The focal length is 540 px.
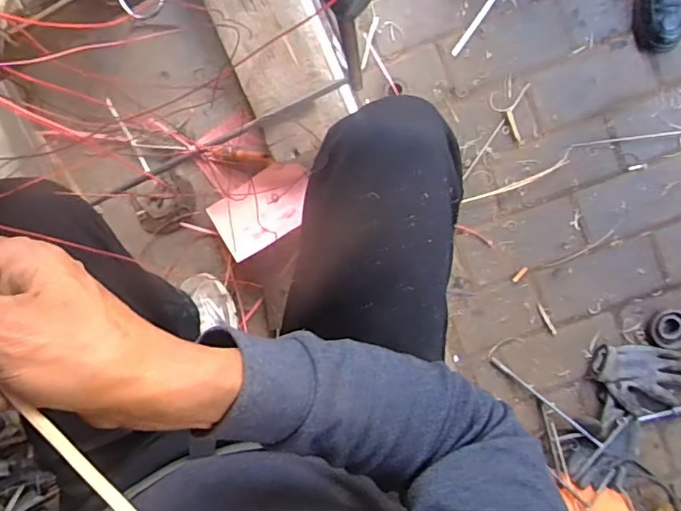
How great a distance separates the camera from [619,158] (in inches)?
42.03

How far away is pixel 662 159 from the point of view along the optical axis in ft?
3.506

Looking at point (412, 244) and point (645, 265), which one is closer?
point (412, 244)

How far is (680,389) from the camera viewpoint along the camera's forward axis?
3.674 ft

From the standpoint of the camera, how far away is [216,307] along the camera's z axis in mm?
914

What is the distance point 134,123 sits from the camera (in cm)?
93.5

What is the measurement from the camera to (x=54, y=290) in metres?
0.237

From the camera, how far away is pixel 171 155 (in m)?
0.943

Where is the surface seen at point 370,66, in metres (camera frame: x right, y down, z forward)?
(0.060, -0.384, 1.101)

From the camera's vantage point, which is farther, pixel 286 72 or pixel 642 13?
pixel 642 13

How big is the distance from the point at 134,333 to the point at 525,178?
97.5 centimetres

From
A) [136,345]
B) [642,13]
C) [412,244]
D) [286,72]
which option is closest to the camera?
[136,345]

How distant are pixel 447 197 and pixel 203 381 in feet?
1.025

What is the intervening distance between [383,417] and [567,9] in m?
1.065

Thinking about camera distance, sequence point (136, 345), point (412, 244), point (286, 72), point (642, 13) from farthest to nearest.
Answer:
point (642, 13) > point (286, 72) > point (412, 244) > point (136, 345)

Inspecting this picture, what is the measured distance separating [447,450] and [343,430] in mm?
77

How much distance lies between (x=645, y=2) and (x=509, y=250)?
0.542 metres

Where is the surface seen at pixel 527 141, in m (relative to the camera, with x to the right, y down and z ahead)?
(0.377, -0.231, 1.103)

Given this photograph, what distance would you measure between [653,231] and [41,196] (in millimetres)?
1071

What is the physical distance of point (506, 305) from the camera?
3.694 ft

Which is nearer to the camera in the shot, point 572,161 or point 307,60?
point 307,60

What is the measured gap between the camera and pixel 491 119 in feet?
3.602

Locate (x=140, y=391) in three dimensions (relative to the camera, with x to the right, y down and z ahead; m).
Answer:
(-0.092, 0.062, 0.244)
